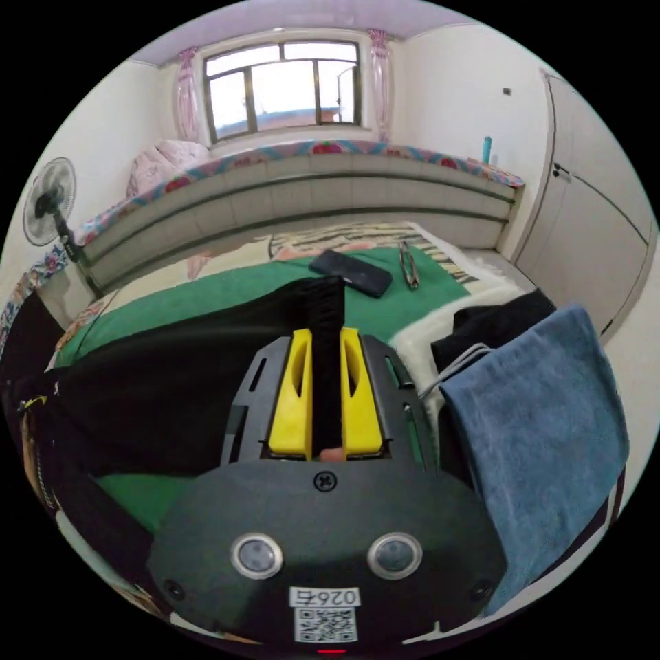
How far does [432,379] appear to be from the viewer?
241mm

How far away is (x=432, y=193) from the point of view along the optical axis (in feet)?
3.355

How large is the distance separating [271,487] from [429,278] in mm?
499

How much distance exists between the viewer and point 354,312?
37.3 cm

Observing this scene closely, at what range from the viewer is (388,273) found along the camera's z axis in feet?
1.415

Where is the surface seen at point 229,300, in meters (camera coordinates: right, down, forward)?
(-0.236, -0.081, 0.412)

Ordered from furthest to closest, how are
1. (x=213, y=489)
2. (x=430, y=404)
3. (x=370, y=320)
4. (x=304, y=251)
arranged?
(x=304, y=251)
(x=370, y=320)
(x=430, y=404)
(x=213, y=489)

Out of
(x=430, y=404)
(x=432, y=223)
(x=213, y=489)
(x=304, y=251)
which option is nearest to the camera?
(x=213, y=489)

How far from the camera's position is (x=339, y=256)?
47.2cm

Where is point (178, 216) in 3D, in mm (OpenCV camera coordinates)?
(-920, -713, 818)

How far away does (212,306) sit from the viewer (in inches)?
15.82

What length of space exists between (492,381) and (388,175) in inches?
50.37

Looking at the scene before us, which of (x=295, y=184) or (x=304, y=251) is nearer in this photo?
(x=304, y=251)

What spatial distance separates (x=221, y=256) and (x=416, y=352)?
0.679 meters

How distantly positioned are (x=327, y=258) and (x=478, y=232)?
5.770 ft

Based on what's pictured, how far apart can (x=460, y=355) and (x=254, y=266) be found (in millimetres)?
515

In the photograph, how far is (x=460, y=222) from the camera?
1.213m

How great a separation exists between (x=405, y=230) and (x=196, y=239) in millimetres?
1205

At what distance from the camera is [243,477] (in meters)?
0.043

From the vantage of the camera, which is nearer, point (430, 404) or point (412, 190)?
point (430, 404)

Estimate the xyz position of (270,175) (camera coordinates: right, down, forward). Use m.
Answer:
(-0.325, -0.871, 0.814)

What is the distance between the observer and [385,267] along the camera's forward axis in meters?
0.454

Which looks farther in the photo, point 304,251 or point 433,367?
point 304,251
